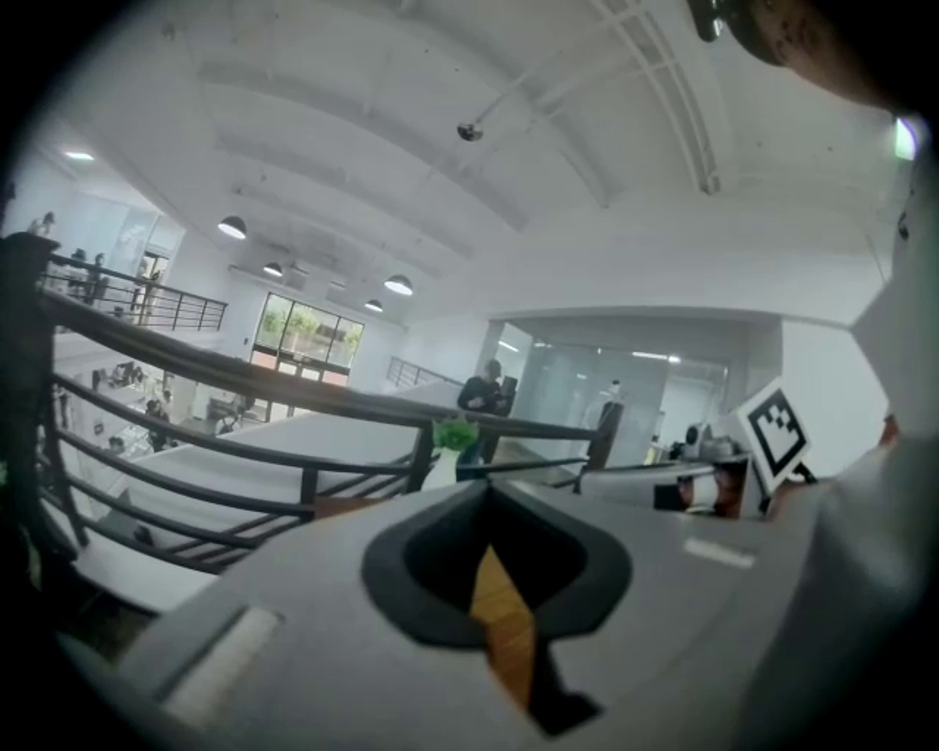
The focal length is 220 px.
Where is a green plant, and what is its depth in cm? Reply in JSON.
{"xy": [451, 434], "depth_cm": 61.4}
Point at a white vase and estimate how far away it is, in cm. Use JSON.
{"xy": [442, 475], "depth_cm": 62.1}
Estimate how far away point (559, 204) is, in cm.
268.5
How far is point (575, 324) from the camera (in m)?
4.318
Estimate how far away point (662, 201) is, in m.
1.602
